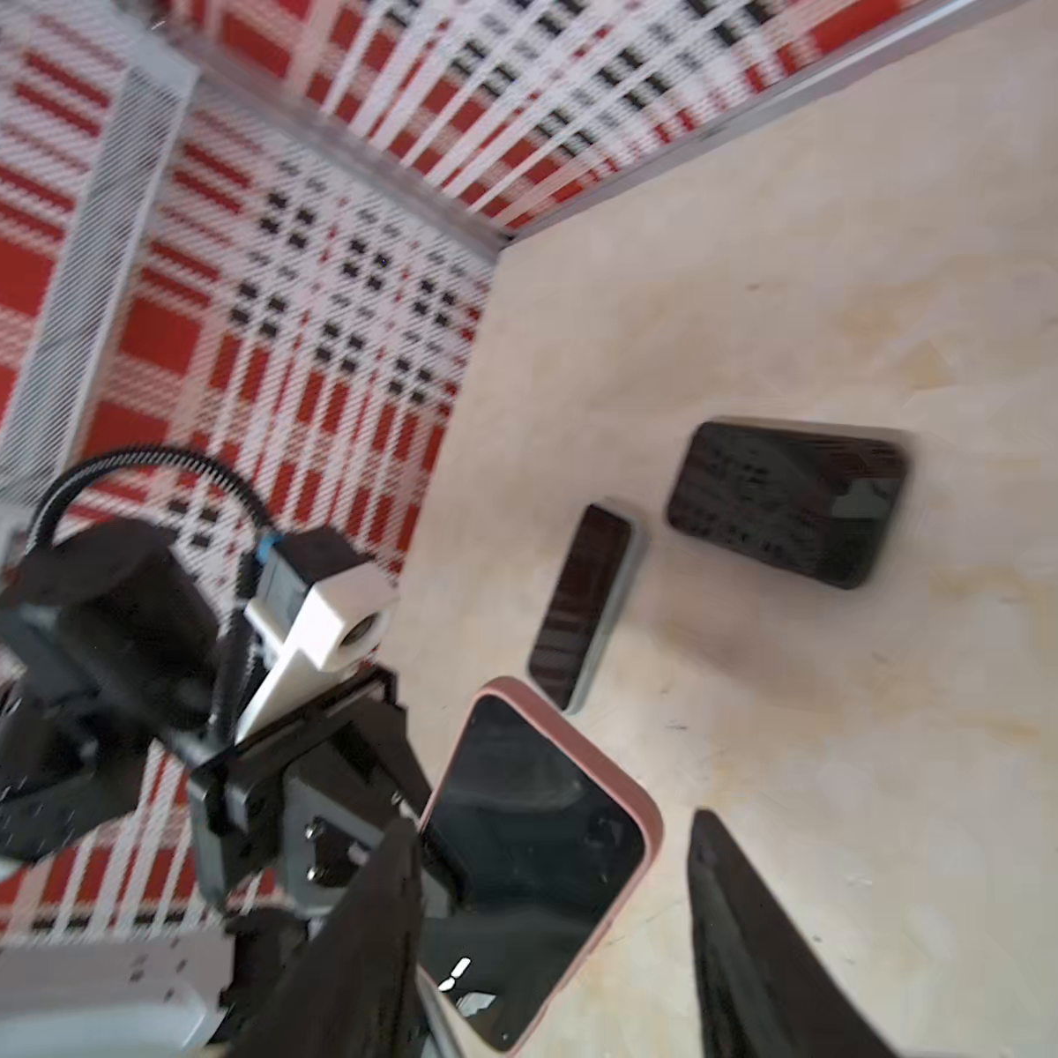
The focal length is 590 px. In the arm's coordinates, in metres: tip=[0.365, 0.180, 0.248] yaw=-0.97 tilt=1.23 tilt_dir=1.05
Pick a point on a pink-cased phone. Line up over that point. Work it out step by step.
Pink-cased phone: at (507, 689)
Going straight down, the gripper lands at: (1022, 878)
Gap right in the picture ≈ -0.076 m
Gap up in the picture ≈ 0.052 m
Picture right, in the arm's axes = (cos(yaw), sin(yaw)) = (cos(-0.97), sin(-0.97)) = (0.565, -0.825)
Picture up, in the arm's axes = (-sin(yaw), cos(yaw)) = (0.825, 0.565)
Move = gap right × picture right + gap up × picture up = -0.076 × (0.565, -0.825) + 0.052 × (0.825, 0.565) = (0.000, 0.092) m
Goal = tip + move = (0.365, 0.180) + (0.000, 0.092) = (0.365, 0.272) m
Distance to move = √(0.000² + 0.092²) = 0.092 m
Lined up to begin with (within 0.02 m)? 0.092 ≥ 0.02, so no
